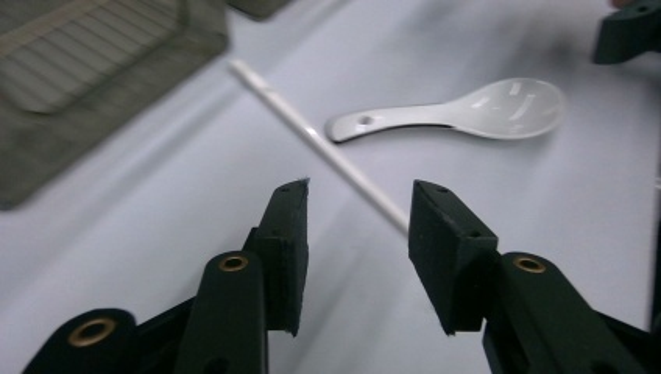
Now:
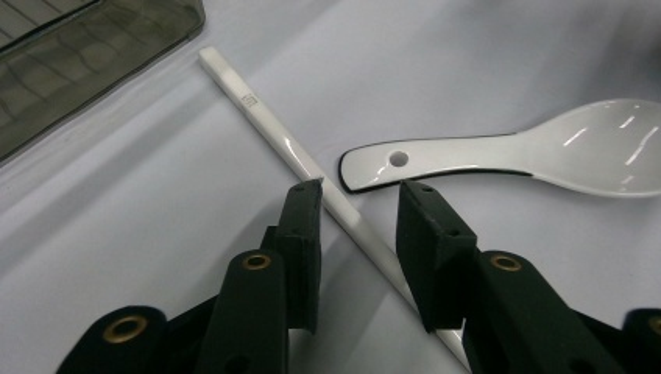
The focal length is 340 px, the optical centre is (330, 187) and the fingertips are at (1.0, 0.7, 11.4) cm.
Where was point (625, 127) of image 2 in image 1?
[513, 95]
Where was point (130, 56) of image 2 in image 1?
[183, 67]
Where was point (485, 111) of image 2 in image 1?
[427, 91]
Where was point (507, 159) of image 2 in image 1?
[436, 117]
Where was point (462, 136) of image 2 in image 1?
[411, 108]
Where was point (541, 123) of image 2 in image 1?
[461, 95]
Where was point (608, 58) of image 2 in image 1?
[517, 54]
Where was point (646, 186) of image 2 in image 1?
[529, 130]
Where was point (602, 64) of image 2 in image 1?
[512, 58]
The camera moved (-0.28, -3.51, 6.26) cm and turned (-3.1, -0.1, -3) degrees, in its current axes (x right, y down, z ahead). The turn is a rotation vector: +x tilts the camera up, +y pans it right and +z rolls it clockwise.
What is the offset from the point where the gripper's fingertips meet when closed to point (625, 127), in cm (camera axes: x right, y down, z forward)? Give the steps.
Same point in image 1: (513, 95)
Lens distortion: small
Without the rotation = (513, 95) rotated by (3.1, 0.1, 3) degrees = (522, 85)
Shift in x = 522 - 625 = -103 px
Pixels from centre = 522 - 330 = 192 px
Depth = (focal length × move right - pixels from centre × move ahead) / shift = (340 × (-0.28) - 192 × 6.26) / (-103) = (-95.2 - 1201.92) / (-103) = -1297.12 / (-103) = 12.6 cm
Right of the camera ≈ 11.1 cm
Down from the camera ≈ -2.3 cm
Offset = (right, down, depth) - fingertips = (11.1, -2.3, 12.6) - (1.0, 0.7, 11.4) = (10.1, -3.0, 1.2) cm
Would the fingertips close on that exact spot? no
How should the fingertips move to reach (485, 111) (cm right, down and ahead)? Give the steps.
Same point in image 1: (427, 91)
Lens distortion: small
Without the rotation = (427, 91) rotated by (3.1, 0.1, 3) degrees = (435, 76)
Shift in x = 435 - 485 = -50 px
Pixels from centre = 435 - 330 = 105 px
Depth = (focal length × move right - pixels from centre × move ahead) / shift = (340 × (-0.28) - 105 × 6.26) / (-50) = (-95.2 - 657.3) / (-50) = -752.5 / (-50) = 15.1 cm
Right of the camera = (x - centre x) × depth / focal length = (485 - 330) × 15.1 / 340 = 6.9 cm
Down from the camera = (y - centre y) × depth / focal length = (111 - 187) × 15.1 / 340 = -3.4 cm
Offset = (right, down, depth) - fingertips = (6.9, -3.4, 15.1) - (1.0, 0.7, 11.4) = (5.9, -4.1, 3.7) cm
Would the fingertips close on that exact spot? no
